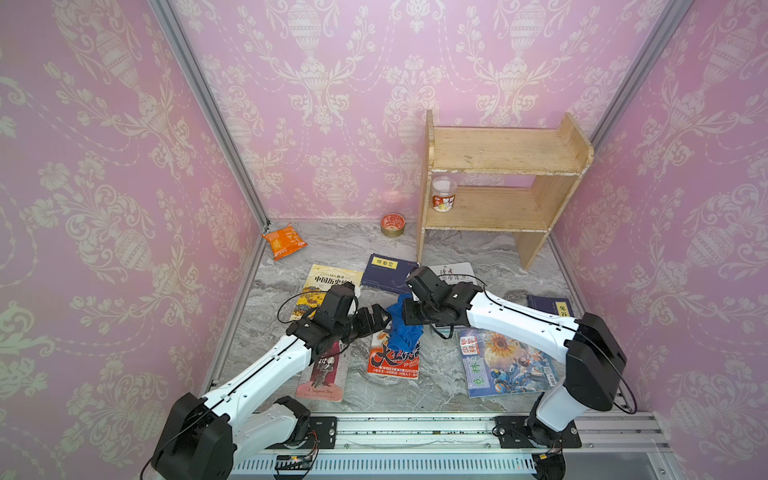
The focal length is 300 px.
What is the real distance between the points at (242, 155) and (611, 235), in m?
1.25
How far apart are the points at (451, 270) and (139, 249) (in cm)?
88.3
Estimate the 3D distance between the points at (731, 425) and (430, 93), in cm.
103.4
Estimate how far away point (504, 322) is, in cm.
52.9
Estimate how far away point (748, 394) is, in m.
0.57
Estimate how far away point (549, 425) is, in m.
0.62
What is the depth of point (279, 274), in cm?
107.3
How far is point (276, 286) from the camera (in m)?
1.03
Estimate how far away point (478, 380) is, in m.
0.82
